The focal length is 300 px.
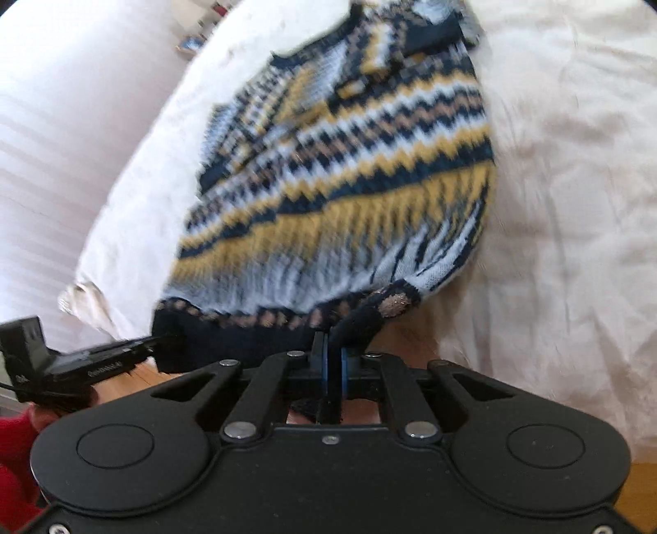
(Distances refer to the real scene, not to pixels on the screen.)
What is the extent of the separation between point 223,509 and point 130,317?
542mm

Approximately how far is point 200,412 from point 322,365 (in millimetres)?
47

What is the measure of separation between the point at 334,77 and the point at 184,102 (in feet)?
2.170

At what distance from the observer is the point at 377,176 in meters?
0.215

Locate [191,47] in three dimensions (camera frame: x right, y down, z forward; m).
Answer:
(-0.936, -1.464, 1.481)

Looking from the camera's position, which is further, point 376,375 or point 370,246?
point 370,246

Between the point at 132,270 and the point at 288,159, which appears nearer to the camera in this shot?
the point at 288,159

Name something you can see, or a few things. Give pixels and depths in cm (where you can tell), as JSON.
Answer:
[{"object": "sweater", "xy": [340, 164], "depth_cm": 24.7}, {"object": "cream bedcover", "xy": [575, 164], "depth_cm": 13.5}, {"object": "red sleeve", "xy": [16, 452]}]

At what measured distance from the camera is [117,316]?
49.8cm

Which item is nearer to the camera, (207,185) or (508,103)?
(508,103)

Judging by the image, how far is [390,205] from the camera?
7.85 inches

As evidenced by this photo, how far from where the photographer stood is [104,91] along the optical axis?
1.165 meters

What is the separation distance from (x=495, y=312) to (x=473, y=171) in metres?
0.083

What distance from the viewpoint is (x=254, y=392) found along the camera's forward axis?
0.072m

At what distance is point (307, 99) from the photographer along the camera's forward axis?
12.09 inches

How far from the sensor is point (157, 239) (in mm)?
471

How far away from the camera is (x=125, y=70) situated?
1.240m

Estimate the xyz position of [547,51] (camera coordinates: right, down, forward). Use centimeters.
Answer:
(18.0, -18.1, 15.7)
